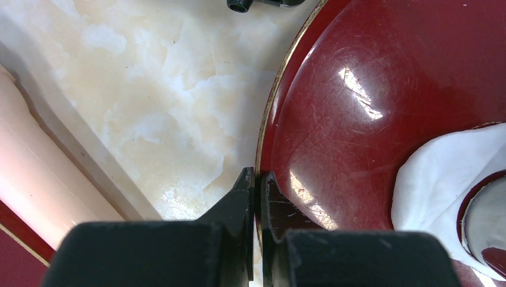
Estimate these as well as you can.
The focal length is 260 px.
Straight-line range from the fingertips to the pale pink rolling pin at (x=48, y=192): 10.8 centimeters.
